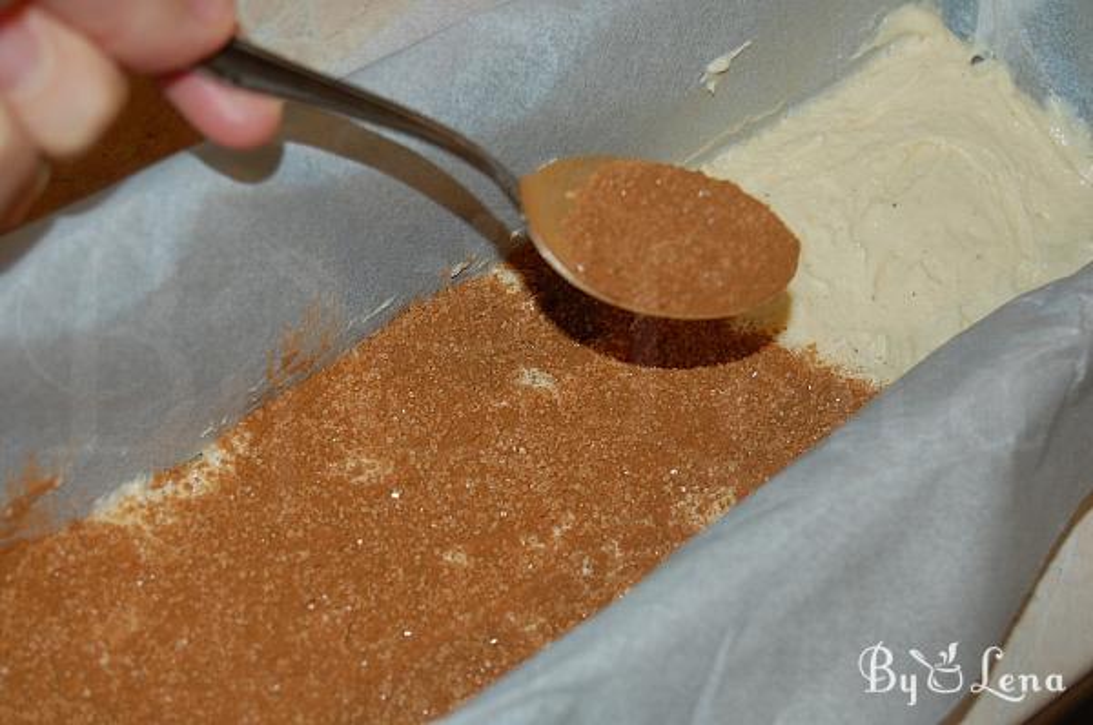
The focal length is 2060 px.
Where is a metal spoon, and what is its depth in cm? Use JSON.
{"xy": [392, 115], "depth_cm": 45.1}
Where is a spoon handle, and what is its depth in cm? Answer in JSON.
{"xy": [348, 104], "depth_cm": 43.8}
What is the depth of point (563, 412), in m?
0.511
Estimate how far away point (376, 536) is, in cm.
48.5
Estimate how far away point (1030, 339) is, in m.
0.455
